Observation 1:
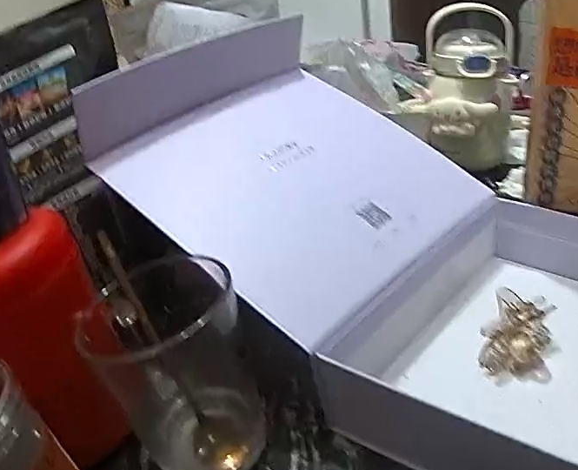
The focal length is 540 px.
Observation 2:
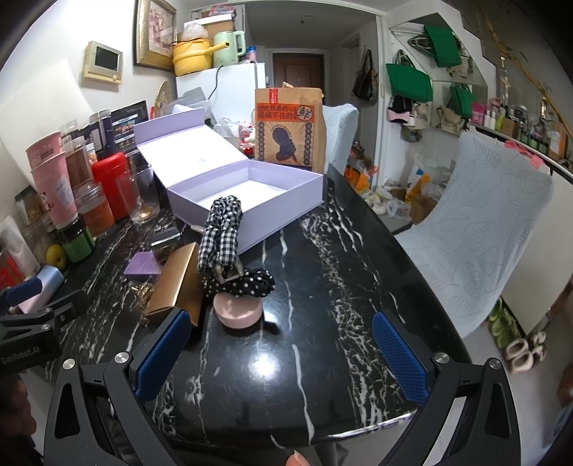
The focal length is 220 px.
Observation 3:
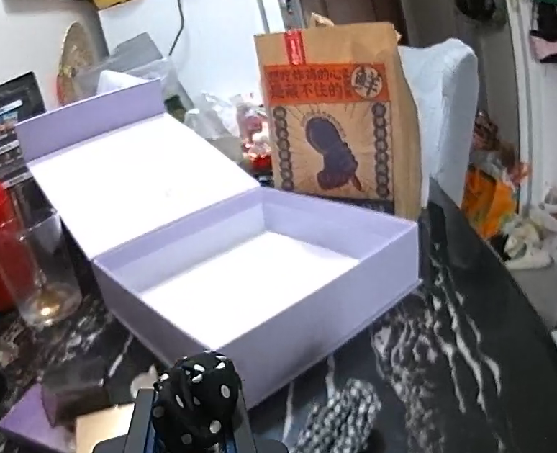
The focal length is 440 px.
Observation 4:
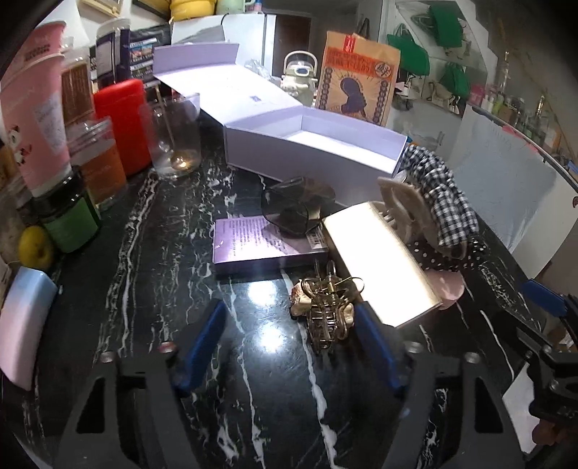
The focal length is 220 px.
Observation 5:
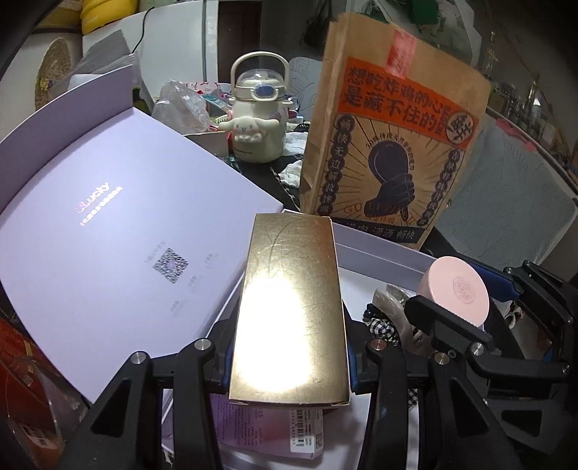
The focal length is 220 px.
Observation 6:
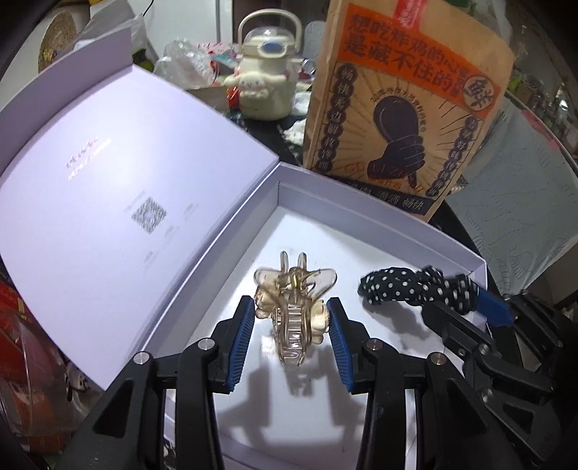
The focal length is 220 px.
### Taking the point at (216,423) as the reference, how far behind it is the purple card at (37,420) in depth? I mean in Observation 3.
The purple card at (37,420) is farther by 0.160 m.

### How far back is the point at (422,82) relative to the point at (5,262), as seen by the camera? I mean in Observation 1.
I'd say 0.558 m.

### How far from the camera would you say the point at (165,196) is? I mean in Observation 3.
Roughly 0.492 m from the viewpoint.

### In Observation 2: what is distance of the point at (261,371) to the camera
Close to 0.171 m.

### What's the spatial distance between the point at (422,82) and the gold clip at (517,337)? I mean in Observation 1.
Best guess: 0.606 m.

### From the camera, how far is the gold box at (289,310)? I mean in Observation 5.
0.085 m from the camera.

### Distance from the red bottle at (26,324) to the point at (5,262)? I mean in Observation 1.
roughly 0.035 m

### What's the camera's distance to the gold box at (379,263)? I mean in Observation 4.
That's 0.133 m.

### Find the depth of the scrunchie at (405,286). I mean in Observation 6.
The depth is 0.136 m.

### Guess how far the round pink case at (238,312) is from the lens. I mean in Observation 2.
0.201 m, roughly.

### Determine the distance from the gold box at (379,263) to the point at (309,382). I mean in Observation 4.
Just about 0.086 m.

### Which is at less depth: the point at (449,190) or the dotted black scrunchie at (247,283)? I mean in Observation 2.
Going with the dotted black scrunchie at (247,283).

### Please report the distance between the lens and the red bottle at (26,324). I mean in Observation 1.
0.268 m, roughly.

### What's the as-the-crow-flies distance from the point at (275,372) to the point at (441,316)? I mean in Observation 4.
It's about 0.142 m.

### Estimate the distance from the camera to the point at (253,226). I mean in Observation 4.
Roughly 0.185 m from the viewpoint.

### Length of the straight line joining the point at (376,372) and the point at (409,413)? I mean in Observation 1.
0.078 m

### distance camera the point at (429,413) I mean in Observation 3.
0.253 m.

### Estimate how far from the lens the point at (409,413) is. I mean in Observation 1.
That's 0.242 m.

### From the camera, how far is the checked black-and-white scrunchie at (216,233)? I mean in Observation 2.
Maybe 0.202 m.

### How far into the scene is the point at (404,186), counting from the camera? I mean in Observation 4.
Looks like 0.146 m.

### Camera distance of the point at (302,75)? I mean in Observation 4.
Roughly 0.471 m from the viewpoint.

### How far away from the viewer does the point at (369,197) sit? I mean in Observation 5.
Estimated at 0.195 m.

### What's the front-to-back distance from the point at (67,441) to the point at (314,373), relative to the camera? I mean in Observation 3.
About 0.066 m.

